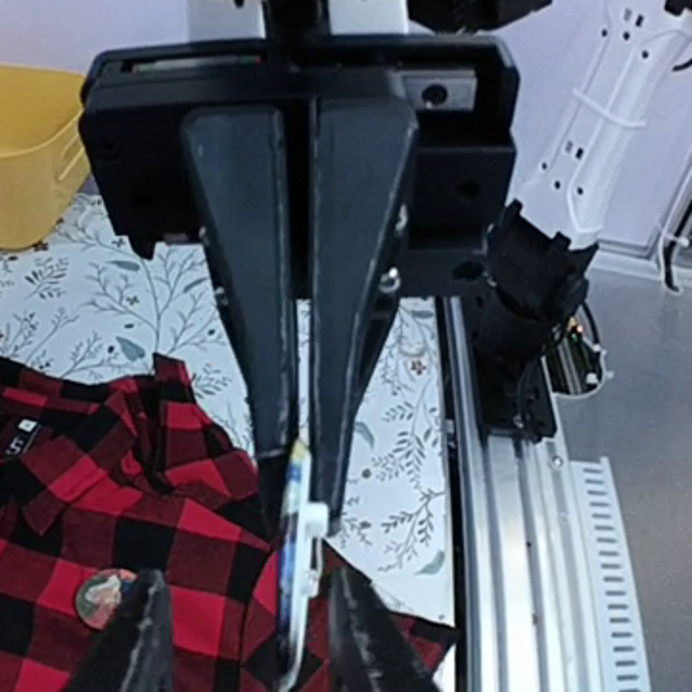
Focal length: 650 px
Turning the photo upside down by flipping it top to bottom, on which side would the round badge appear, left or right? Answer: left
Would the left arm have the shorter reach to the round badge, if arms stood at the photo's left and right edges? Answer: yes
